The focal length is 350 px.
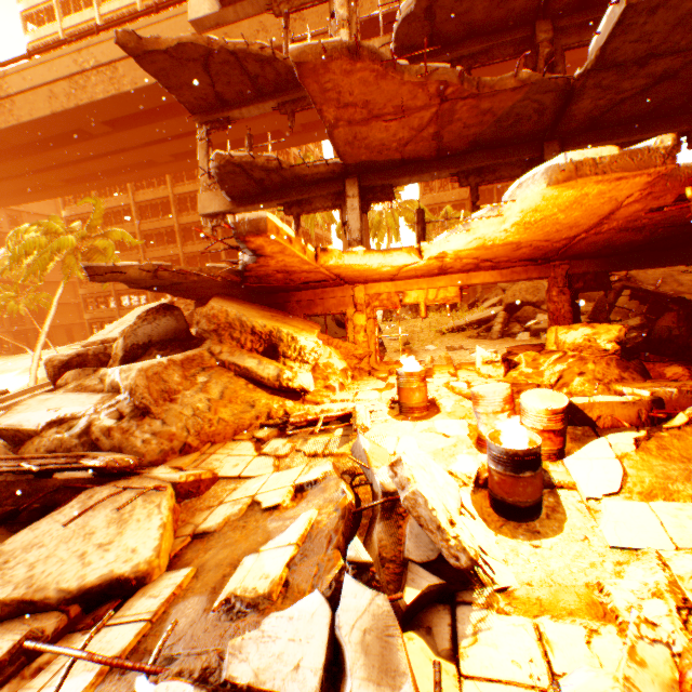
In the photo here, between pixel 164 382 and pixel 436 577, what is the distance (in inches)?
222

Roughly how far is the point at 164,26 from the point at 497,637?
27.1 meters

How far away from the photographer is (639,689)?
6.22ft

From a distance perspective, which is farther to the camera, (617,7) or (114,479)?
(617,7)

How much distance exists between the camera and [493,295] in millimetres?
19781

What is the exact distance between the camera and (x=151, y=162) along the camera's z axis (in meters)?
31.0

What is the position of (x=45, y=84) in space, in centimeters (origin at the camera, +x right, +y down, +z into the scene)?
(-1808, -1573, 2084)

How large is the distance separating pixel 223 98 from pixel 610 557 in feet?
43.3

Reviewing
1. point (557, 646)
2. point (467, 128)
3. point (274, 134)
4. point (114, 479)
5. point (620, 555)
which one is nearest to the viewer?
point (557, 646)

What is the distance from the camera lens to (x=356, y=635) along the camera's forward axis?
1666 millimetres

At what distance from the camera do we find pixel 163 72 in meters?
9.30

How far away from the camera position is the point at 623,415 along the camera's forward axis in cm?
472

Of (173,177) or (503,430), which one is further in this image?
(173,177)

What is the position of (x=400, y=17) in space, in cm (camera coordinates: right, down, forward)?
(130, -784, 827)

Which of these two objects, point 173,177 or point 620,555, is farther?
point 173,177

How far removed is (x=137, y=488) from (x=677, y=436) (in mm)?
6686

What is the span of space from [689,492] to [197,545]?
5280 mm

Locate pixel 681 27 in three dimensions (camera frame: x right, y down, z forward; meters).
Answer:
(5.35, -5.07, 5.51)

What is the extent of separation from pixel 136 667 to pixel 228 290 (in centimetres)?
863

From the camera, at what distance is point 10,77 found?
21.3 meters

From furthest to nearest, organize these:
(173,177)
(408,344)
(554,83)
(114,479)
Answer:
1. (173,177)
2. (408,344)
3. (554,83)
4. (114,479)

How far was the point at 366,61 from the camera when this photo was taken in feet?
19.2

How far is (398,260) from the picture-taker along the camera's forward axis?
23.6 ft
